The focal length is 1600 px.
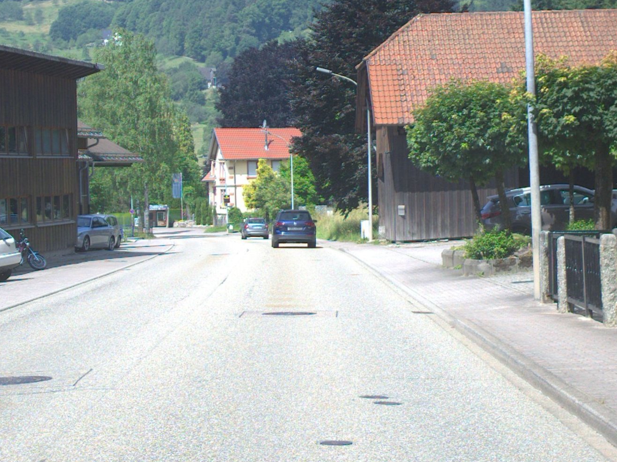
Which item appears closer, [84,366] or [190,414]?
[190,414]

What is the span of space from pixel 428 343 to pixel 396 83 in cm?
4309

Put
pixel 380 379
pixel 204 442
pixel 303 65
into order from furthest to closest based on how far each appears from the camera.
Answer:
pixel 303 65 → pixel 380 379 → pixel 204 442

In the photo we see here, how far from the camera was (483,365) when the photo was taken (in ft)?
52.9

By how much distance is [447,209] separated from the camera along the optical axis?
60.9 meters

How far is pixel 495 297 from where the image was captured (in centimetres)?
2592

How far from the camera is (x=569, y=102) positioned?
23.7m

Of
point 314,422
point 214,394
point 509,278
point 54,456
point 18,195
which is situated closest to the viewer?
point 54,456

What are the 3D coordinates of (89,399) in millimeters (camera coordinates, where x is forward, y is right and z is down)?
(12955, -1777, 1356)

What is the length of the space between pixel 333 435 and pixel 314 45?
219ft

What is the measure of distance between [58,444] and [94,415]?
141 cm

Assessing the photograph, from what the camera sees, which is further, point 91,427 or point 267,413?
point 267,413

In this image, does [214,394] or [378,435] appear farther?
[214,394]

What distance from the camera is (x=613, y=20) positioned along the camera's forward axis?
64140mm

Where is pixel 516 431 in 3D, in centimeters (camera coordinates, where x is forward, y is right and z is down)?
(1124, 145, 139)

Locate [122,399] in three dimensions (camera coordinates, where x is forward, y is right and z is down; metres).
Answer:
(12.94, -1.51, 1.35)

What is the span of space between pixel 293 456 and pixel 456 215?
2018 inches

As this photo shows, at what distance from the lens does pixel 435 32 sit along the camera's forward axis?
63.7 meters

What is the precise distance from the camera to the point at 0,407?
12714 millimetres

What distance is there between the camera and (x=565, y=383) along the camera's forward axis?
43.9ft

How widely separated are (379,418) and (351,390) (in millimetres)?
1828

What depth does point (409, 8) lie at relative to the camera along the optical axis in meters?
75.8

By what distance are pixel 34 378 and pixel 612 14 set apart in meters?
52.7
